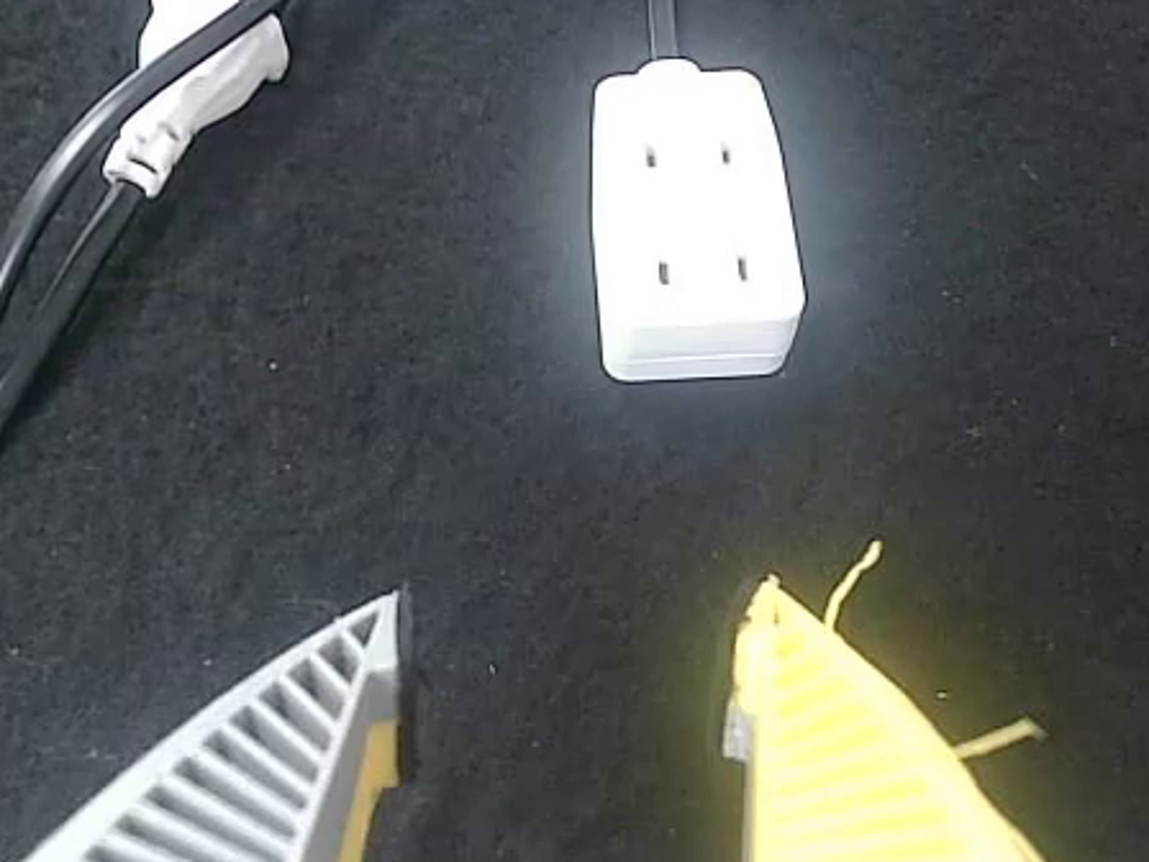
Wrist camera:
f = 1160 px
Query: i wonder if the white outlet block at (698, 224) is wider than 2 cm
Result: yes
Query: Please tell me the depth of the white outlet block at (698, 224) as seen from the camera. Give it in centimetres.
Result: That's 17.6 cm.
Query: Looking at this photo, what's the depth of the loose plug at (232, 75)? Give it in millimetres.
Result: 199 mm.
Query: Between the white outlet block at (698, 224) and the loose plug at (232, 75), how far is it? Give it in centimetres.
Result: My estimate is 8.5 cm.
